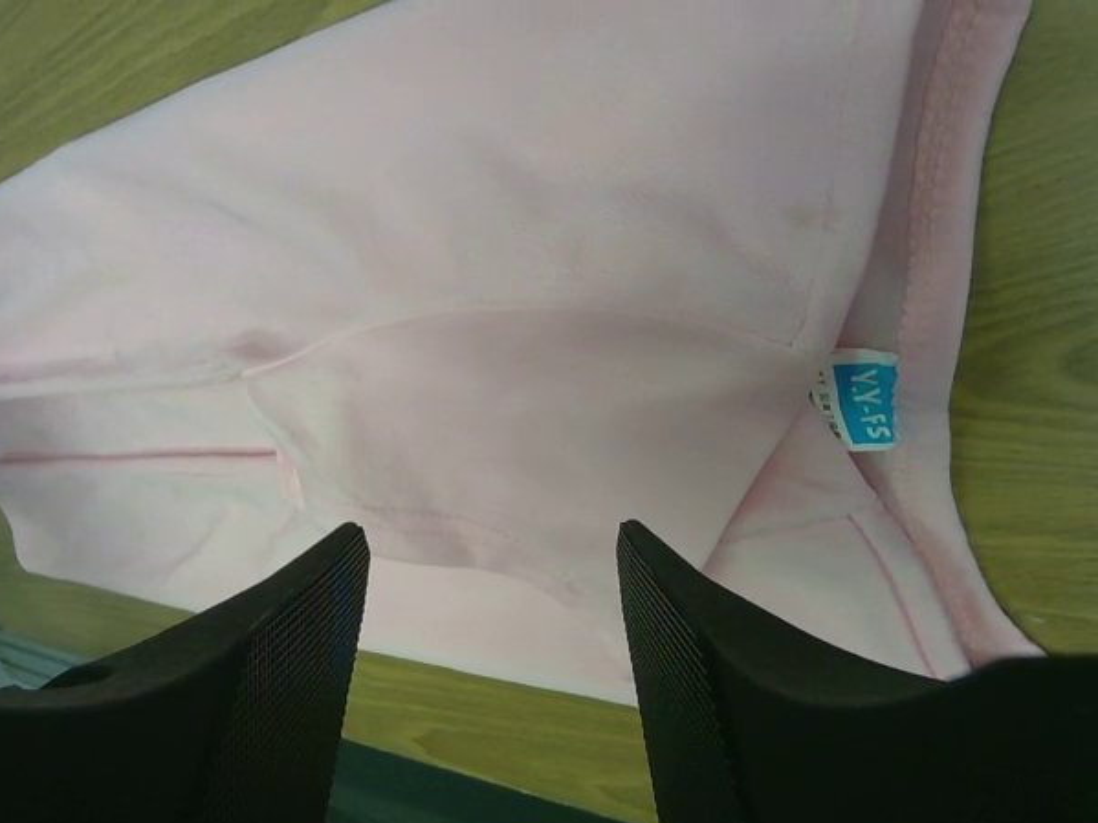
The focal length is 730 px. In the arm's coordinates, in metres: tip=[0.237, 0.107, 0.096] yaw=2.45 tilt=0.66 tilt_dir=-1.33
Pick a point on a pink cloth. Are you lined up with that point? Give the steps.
Pink cloth: at (488, 283)
Spot straight below the gripper: (642, 399)
Error right in the image ≈ -0.050 m
Error up in the image ≈ 0.027 m
Image right, in the arm's axes = (cos(yaw), sin(yaw)) = (cos(2.45), sin(2.45)) = (-0.770, 0.638)
Image up, in the arm's axes = (-sin(yaw), cos(yaw)) = (-0.638, -0.770)
Move = error right × image right + error up × image up = -0.050 × (-0.770, 0.638) + 0.027 × (-0.638, -0.770) = (0.021, -0.053) m
New position = tip + move = (0.237, 0.107) + (0.021, -0.053) = (0.258, 0.054) m
Distance to move = √(0.021² + (-0.053)²) = 0.057 m
Lined up (within 0.02 m)? 0.057 ≥ 0.02, so no
